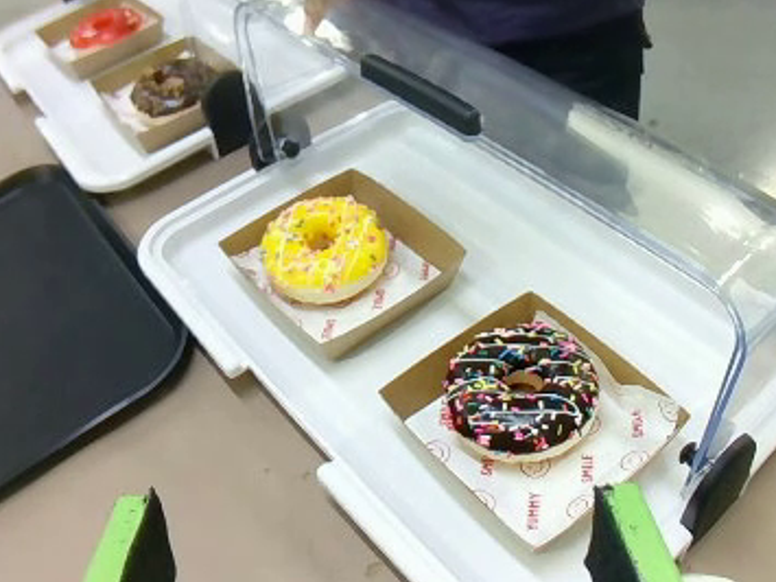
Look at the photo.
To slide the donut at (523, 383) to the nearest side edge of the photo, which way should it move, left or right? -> right
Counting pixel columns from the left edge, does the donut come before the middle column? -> no
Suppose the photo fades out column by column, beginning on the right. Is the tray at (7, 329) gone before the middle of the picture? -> no
